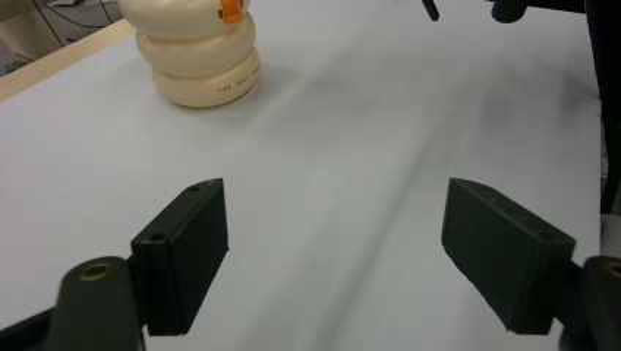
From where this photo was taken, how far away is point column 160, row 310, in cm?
6.7 centimeters.
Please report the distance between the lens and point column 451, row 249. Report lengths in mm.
106 millimeters.
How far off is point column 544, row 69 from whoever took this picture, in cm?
33.6 centimeters.
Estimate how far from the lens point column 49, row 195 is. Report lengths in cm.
23.2 centimeters.
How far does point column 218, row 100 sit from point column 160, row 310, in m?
0.242 meters.
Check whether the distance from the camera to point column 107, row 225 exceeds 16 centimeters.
Yes.
